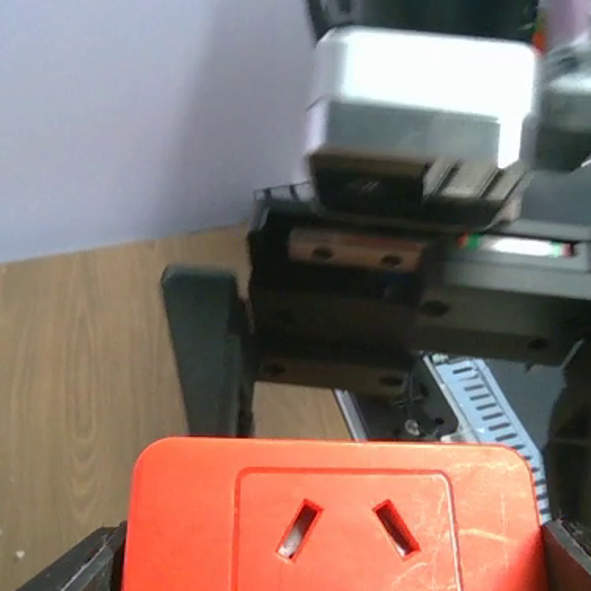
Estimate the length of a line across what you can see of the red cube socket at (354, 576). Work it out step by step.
True span ≈ 5.7 cm
Edges: (124, 576), (544, 576)
Span in pixels = 544 - 124 = 420 px
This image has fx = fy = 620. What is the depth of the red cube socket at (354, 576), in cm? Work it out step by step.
Distance from the camera = focal length × true span / span in pixels = 620 × 5.7 / 420 = 8.4 cm
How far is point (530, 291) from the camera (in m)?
0.162
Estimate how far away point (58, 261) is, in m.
0.641
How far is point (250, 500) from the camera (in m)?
0.084
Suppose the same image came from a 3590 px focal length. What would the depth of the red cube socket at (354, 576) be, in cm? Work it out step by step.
Distance from the camera = focal length × true span / span in pixels = 3590 × 5.7 / 420 = 48.7 cm
